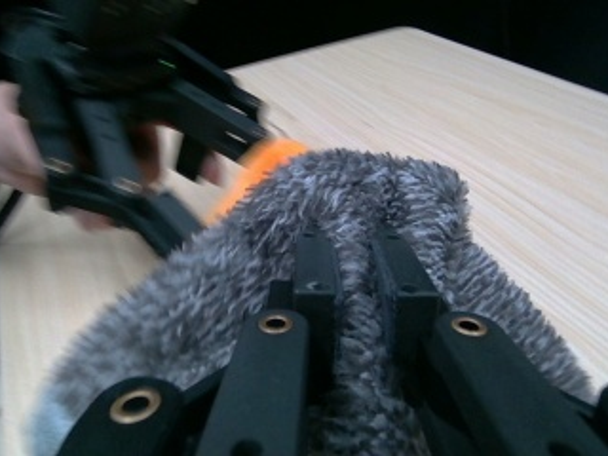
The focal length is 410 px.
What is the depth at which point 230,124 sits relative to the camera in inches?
7.35

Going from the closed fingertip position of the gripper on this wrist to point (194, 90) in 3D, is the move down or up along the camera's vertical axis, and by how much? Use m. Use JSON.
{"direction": "up", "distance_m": 0.071}

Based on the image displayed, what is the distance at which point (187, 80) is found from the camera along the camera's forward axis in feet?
0.670

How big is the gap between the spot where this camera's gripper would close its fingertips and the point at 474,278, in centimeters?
3.5

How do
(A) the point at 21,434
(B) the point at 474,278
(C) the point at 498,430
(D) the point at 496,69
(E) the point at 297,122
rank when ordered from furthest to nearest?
(D) the point at 496,69 > (E) the point at 297,122 > (A) the point at 21,434 > (B) the point at 474,278 > (C) the point at 498,430

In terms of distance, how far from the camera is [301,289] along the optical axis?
0.241 ft

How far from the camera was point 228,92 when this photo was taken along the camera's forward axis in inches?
7.92

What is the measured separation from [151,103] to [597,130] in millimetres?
414

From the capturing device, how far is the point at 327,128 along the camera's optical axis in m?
0.423

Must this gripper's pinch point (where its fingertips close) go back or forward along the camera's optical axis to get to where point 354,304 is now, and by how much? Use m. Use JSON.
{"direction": "back", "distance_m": 0.026}

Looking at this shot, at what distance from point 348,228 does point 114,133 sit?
106 mm

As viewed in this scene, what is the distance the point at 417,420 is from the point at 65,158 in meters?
0.140

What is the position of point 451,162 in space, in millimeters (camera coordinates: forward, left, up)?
(366, -131, 58)

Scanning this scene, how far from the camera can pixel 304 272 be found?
0.078 meters

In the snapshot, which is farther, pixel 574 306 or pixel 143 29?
pixel 574 306

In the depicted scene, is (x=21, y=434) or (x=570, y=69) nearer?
(x=21, y=434)

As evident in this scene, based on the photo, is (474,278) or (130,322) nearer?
(130,322)

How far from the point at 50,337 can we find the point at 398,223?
234mm

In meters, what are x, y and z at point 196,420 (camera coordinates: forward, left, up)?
(0.064, 0.017, -0.030)

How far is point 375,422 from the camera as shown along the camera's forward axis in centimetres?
7.2

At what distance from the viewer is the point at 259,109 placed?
0.658ft

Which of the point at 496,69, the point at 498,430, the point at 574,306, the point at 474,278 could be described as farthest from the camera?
the point at 496,69

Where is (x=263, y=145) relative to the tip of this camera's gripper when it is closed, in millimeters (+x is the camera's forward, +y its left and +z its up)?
(75, 28, 44)

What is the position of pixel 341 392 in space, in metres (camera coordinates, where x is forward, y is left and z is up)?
(0.075, -0.007, -0.030)

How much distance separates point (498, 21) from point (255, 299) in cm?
160.7

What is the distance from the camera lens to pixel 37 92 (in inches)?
6.12

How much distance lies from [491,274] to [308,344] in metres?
0.063
